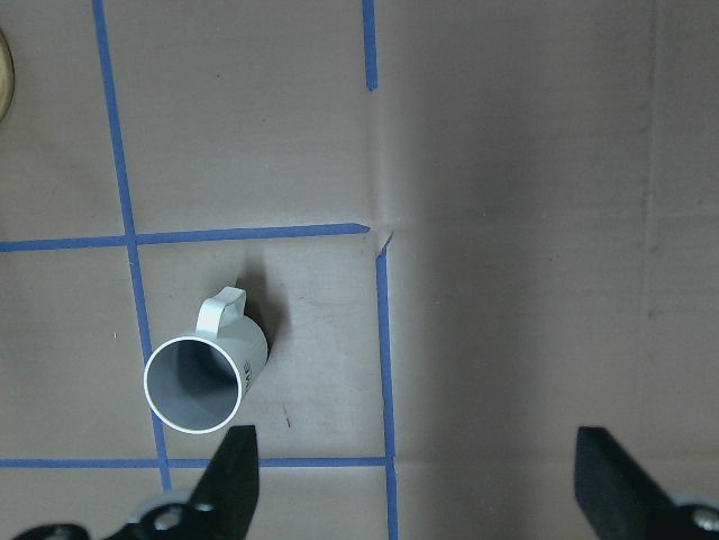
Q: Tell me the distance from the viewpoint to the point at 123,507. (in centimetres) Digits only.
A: 56
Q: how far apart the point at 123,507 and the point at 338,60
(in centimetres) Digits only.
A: 51
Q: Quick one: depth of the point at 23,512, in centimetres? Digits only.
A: 57
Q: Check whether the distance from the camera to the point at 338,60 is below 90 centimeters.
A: yep
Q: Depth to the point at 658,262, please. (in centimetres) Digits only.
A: 47
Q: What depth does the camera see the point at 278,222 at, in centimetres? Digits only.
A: 48
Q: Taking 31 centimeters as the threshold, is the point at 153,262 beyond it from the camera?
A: yep
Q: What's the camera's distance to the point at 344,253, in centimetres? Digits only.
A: 48
